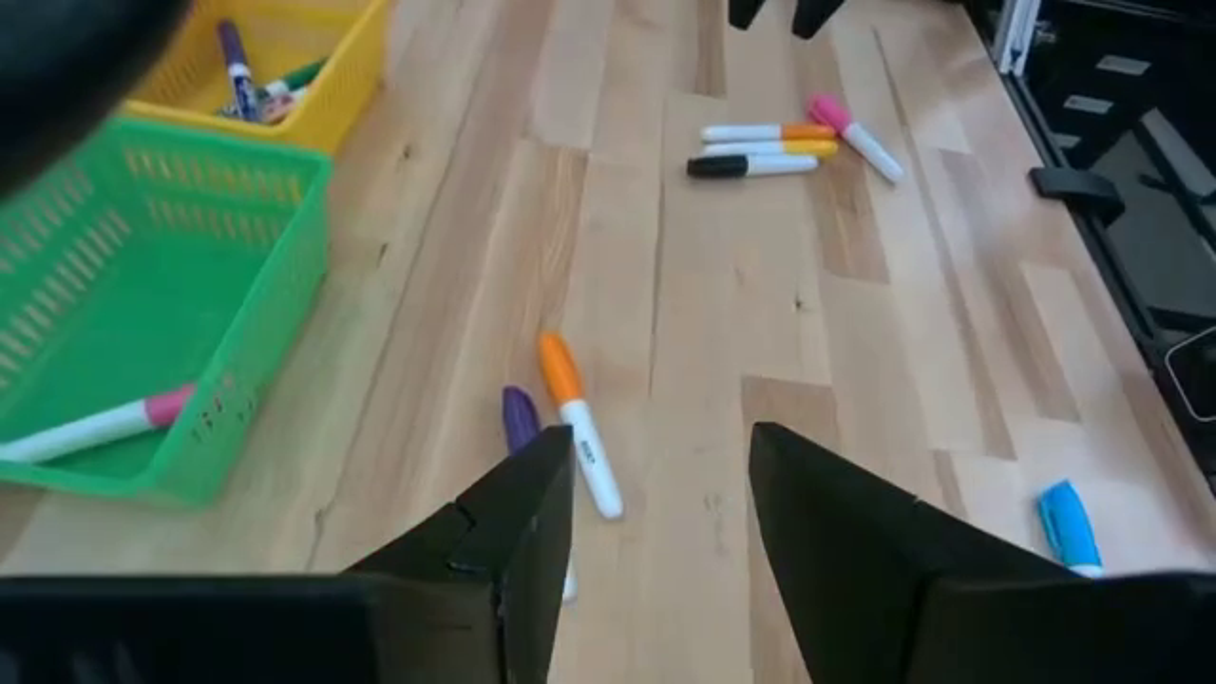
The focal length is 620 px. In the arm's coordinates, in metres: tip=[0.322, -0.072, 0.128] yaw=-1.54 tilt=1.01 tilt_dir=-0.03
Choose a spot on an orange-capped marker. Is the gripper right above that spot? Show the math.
Orange-capped marker: pixel (559, 369)
Spot straight below the gripper: (602, 641)
Gap right in the picture ≈ -0.022 m
Gap up in the picture ≈ 0.106 m
Picture right, in the arm's axes = (cos(yaw), sin(yaw)) = (cos(-1.54), sin(-1.54)) = (0.031, -1.000)
Picture up, in the arm's axes = (-sin(yaw), cos(yaw)) = (1.000, 0.031)
Move = gap right · picture right + gap up · picture up = -0.022 · (0.031, -1.000) + 0.106 · (1.000, 0.031) = (0.105, 0.025) m
Target = tip + move = (0.322, -0.072) + (0.105, 0.025) = (0.427, -0.047) m
Length of the move = √(0.105² + 0.025²) = 0.108 m
Lined up (within 0.02 m)? 0.108 ≥ 0.02, so no
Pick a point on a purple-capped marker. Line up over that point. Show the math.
Purple-capped marker: pixel (521, 420)
Spot straight below the gripper: (602, 641)
Gap right in the picture ≈ -0.036 m
Gap up in the picture ≈ 0.079 m
Picture right, in the arm's axes = (cos(yaw), sin(yaw)) = (cos(-1.54), sin(-1.54)) = (0.031, -1.000)
Picture up, in the arm's axes = (-sin(yaw), cos(yaw)) = (1.000, 0.031)
Move = gap right · picture right + gap up · picture up = -0.036 · (0.031, -1.000) + 0.079 · (1.000, 0.031) = (0.078, 0.038) m
Target = tip + move = (0.322, -0.072) + (0.078, 0.038) = (0.400, -0.034) m
Length of the move = √(0.078² + 0.038²) = 0.087 m
Lined up to begin with (within 0.02 m)? 0.087 ≥ 0.02, so no
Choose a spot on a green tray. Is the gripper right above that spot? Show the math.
Green tray: pixel (162, 238)
Spot straight below the gripper: (602, 641)
Gap right in the picture ≈ -0.212 m
Gap up in the picture ≈ 0.165 m
Picture right, in the arm's axes = (cos(yaw), sin(yaw)) = (cos(-1.54), sin(-1.54)) = (0.031, -1.000)
Picture up, in the arm's axes = (-sin(yaw), cos(yaw)) = (1.000, 0.031)
Move = gap right · picture right + gap up · picture up = -0.212 · (0.031, -1.000) + 0.165 · (1.000, 0.031) = (0.158, 0.217) m
Target = tip + move = (0.322, -0.072) + (0.158, 0.217) = (0.480, 0.145) m
Length of the move = √(0.158² + 0.217²) = 0.268 m
Lined up (within 0.02 m)? 0.268 ≥ 0.02, so no
